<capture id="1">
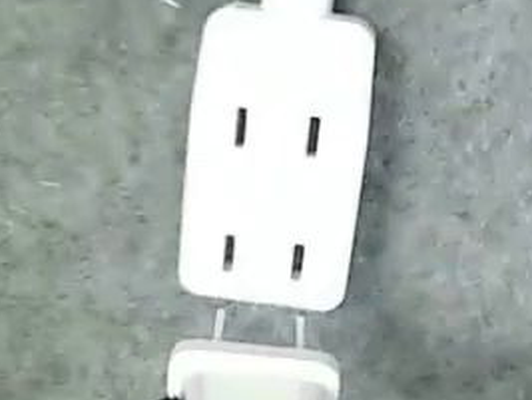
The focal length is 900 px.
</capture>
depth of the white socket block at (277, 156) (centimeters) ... 14.9
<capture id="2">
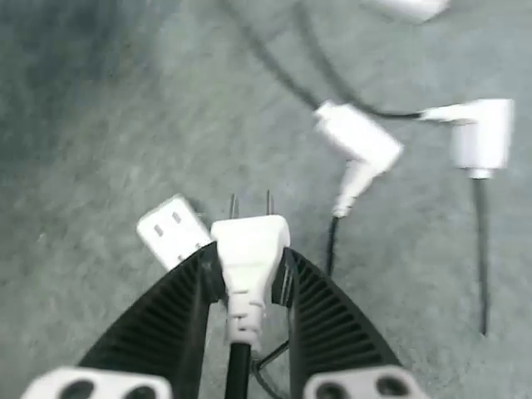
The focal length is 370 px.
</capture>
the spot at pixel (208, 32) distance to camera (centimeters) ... 22.5
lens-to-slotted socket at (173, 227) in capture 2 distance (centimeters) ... 22.2
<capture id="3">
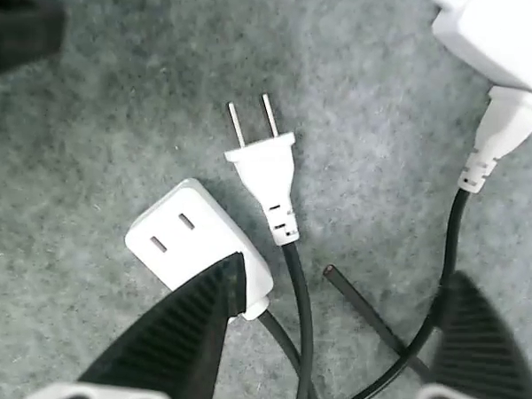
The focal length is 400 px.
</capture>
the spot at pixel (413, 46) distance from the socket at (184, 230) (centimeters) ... 10.7
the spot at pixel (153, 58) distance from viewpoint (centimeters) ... 14.0
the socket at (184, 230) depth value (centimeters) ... 14.2
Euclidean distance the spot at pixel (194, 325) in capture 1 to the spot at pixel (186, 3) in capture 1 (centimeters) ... 6.6
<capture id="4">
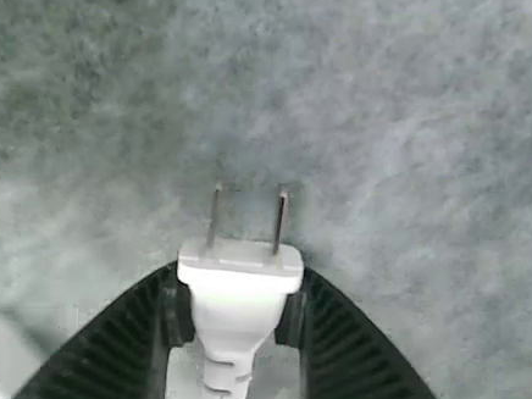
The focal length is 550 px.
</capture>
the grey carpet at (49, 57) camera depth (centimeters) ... 10.5
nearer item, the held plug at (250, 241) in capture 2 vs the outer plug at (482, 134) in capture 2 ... held plug
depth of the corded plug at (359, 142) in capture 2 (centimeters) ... 23.3
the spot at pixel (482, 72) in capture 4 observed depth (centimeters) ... 11.1
